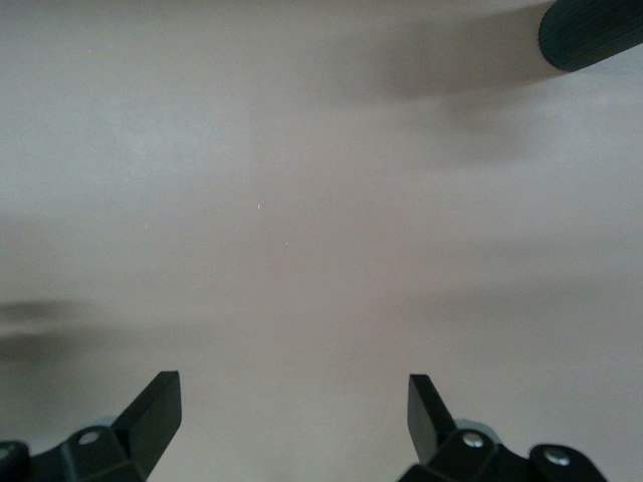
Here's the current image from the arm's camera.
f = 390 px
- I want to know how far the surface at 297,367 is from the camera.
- 24.2 in
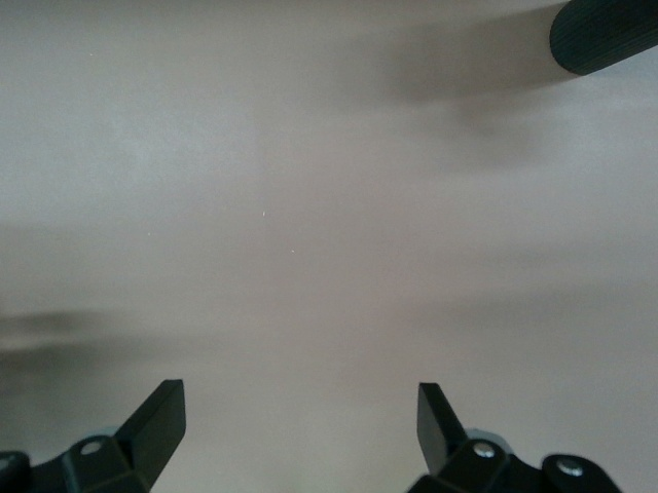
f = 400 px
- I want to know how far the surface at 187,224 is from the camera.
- 22.7 in
